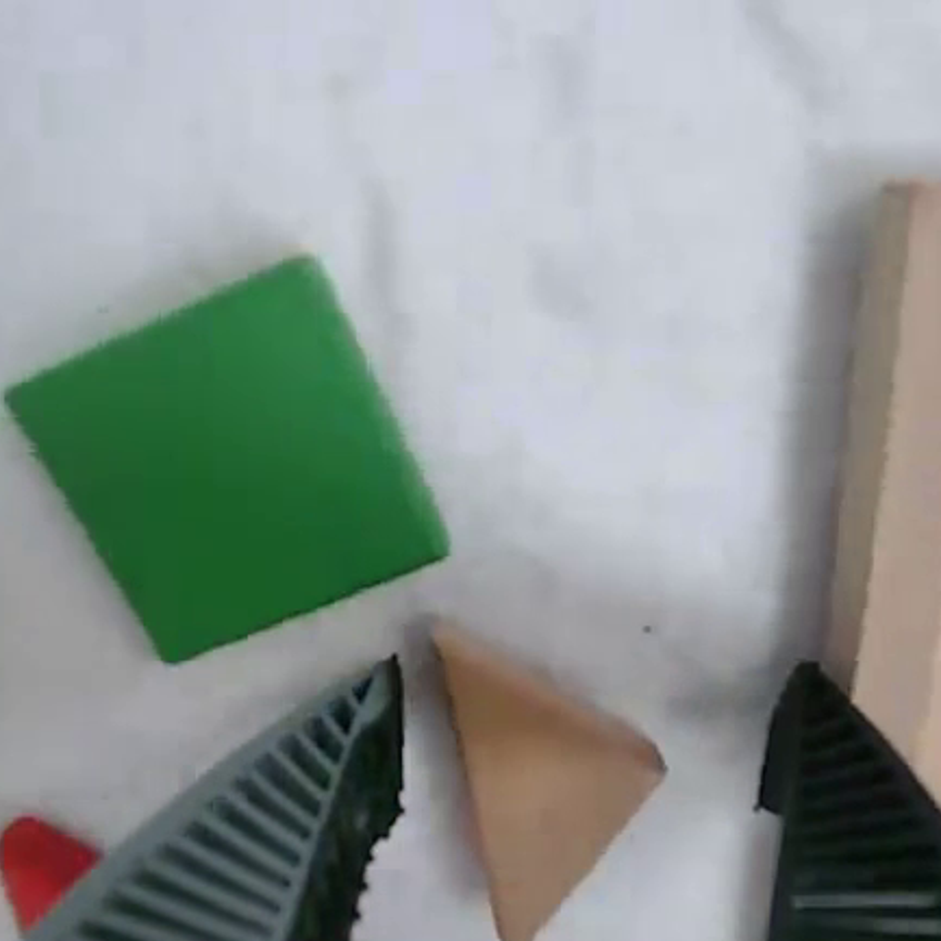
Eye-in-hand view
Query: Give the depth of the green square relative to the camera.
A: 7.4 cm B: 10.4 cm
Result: B
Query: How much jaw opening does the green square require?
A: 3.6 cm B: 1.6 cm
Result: A
